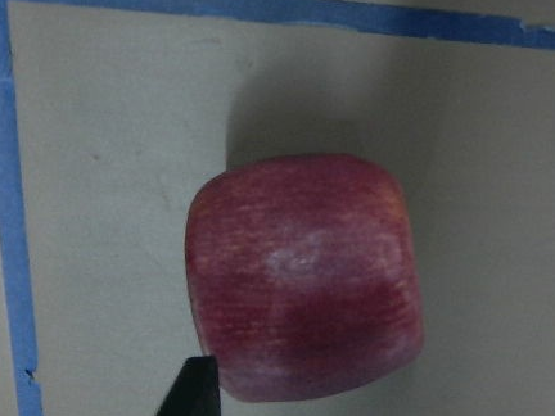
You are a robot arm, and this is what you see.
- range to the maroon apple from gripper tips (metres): 0.034
